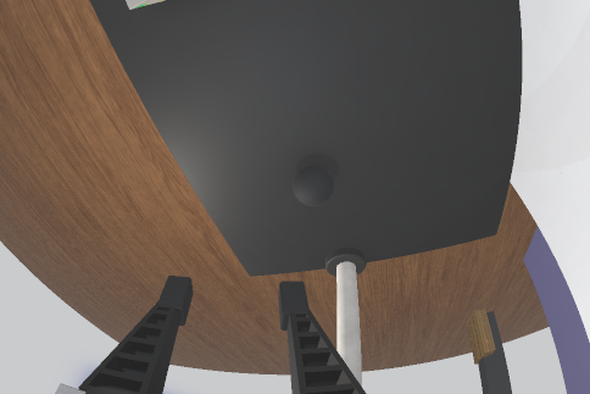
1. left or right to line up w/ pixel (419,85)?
Right
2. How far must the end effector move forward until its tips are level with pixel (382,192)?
~14.4in
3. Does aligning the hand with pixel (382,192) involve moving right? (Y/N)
Y
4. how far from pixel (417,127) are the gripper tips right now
~16.0in
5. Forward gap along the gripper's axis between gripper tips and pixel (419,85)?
~11.8in
